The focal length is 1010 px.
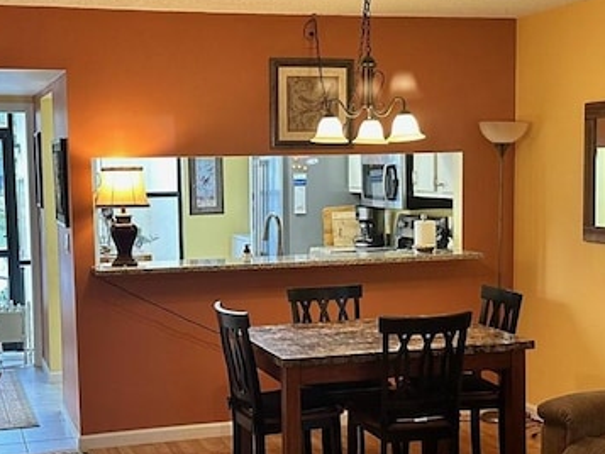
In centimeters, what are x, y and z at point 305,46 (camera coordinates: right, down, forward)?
(2, -104, 588)

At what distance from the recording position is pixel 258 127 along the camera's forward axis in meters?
5.84

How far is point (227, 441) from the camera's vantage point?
5736 millimetres

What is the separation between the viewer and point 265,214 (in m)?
7.91

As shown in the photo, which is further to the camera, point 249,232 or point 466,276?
point 249,232

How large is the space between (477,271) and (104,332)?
2.34 m

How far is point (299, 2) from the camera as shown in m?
5.38

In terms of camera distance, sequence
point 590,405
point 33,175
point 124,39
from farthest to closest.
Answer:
point 33,175
point 124,39
point 590,405

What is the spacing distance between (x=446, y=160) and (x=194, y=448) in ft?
7.84

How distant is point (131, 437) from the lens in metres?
5.65

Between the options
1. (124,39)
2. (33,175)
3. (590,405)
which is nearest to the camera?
(590,405)

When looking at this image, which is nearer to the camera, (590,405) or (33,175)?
(590,405)

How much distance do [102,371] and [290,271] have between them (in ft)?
4.06

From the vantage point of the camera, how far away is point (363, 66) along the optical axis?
476cm

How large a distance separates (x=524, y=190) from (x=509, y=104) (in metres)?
0.54

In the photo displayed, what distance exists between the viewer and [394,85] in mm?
6083

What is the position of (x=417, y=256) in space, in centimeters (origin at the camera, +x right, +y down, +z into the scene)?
(69, 18, 615)

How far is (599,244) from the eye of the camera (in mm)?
5610

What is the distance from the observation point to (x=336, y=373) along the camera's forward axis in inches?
172

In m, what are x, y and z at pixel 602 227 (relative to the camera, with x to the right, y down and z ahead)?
(1.62, 0.01, 5.56)

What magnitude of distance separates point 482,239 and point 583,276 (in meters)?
0.78

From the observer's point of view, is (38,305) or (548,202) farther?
(38,305)

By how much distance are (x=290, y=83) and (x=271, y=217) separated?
2097 mm
